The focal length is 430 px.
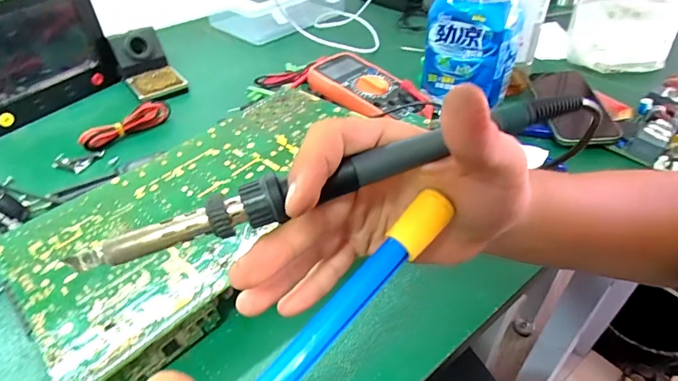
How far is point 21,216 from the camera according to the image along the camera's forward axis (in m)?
0.43

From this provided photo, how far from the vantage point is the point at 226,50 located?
0.85 m

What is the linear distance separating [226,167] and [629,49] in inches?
24.26

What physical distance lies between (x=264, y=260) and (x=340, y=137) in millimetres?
59

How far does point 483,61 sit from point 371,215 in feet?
1.15

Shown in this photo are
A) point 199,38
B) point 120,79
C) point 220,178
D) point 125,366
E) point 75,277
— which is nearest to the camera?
point 125,366

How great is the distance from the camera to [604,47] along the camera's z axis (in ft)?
2.16

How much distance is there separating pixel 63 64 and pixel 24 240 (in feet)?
1.45

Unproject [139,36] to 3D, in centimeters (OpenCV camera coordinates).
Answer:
(-29.8, -23.0, 64.1)

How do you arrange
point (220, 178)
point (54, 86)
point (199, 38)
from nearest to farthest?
point (220, 178), point (54, 86), point (199, 38)

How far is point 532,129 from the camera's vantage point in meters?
0.52

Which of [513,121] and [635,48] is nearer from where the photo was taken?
[513,121]

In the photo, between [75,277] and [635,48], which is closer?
[75,277]

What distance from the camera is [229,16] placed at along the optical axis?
2.621 feet

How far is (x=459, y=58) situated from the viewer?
510mm

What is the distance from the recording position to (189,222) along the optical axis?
0.18m

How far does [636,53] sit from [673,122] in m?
0.21

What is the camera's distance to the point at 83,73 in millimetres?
637

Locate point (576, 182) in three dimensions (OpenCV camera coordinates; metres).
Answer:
(0.149, -0.005, 0.270)

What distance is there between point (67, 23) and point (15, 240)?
397 mm

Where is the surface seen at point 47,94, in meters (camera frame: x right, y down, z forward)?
(-0.397, -0.130, 0.585)

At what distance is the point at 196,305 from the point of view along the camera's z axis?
308mm
